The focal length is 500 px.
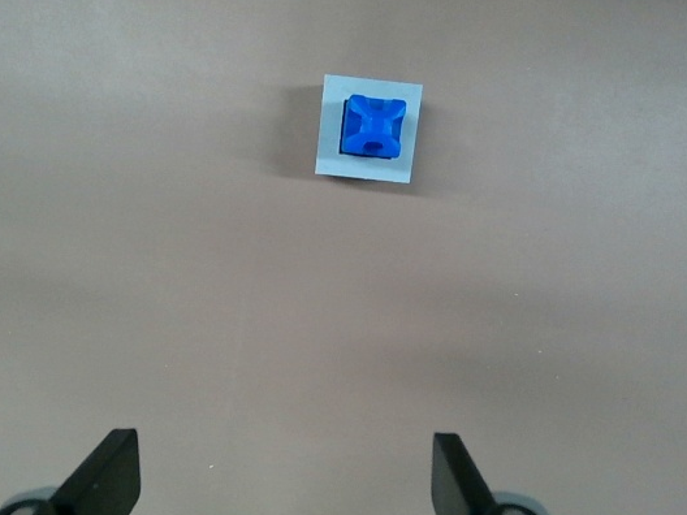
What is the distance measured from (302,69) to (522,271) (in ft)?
1.09

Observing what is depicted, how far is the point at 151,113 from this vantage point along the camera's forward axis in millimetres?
525

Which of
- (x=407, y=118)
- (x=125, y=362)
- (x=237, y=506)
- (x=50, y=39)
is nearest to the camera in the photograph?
(x=407, y=118)

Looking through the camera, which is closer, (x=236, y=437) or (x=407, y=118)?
(x=407, y=118)

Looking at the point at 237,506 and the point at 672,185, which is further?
the point at 237,506

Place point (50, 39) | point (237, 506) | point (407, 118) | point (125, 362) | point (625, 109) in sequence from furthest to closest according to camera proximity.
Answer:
point (237, 506) → point (125, 362) → point (625, 109) → point (50, 39) → point (407, 118)

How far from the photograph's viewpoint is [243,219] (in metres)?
0.55

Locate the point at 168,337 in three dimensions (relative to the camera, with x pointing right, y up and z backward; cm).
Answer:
(-20.5, -9.4, -58.0)

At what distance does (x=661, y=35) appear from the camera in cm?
53.4

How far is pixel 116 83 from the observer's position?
0.52m

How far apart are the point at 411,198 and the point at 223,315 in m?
0.25

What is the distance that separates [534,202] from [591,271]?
0.357 ft

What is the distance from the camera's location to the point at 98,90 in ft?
1.70

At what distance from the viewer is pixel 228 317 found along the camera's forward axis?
1.896ft

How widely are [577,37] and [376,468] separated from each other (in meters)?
0.55

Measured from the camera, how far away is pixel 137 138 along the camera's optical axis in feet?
1.74

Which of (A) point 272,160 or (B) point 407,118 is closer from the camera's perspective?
(B) point 407,118

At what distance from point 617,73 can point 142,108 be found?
50.6 cm

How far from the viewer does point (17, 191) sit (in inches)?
21.07

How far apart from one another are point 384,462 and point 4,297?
1.621 feet

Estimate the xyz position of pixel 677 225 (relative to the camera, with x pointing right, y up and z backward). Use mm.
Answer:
(379, 36, -579)

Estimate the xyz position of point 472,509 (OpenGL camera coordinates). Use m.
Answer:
(0.028, -0.054, -0.108)

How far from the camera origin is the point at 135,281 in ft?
1.85
